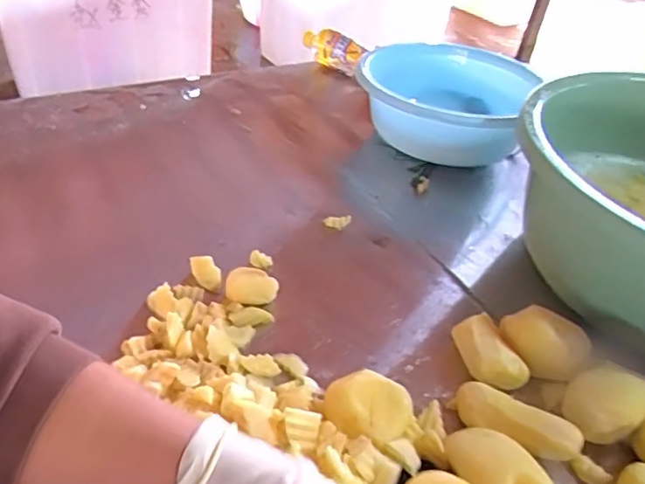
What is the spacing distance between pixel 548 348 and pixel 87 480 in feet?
1.20

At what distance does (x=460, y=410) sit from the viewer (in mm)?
439

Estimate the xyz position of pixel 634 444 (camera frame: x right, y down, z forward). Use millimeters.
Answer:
(242, 157, 425)

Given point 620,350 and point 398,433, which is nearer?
point 398,433

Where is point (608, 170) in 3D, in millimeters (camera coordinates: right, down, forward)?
(365, -91, 698)

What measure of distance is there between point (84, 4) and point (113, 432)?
6.227 ft

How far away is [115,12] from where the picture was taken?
1885mm

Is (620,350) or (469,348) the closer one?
(469,348)

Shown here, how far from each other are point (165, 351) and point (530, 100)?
1.442 feet

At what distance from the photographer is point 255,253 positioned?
0.56m

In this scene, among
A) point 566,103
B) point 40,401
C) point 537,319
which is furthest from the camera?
point 566,103

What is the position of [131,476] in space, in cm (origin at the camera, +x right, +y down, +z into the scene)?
(-9.4, 11.6, 27.0)

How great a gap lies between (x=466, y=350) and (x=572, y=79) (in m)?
0.37

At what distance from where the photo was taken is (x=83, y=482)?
273mm

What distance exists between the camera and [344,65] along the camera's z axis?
0.92m

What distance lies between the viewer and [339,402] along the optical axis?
1.367ft

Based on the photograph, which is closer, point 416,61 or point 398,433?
point 398,433

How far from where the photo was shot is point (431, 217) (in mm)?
721

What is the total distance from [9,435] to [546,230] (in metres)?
0.47

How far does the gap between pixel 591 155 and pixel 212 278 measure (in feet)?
1.66

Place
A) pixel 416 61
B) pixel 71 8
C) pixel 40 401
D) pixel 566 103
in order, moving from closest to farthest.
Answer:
pixel 40 401 < pixel 566 103 < pixel 416 61 < pixel 71 8

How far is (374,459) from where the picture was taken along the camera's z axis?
0.39 metres

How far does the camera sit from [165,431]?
0.890 feet
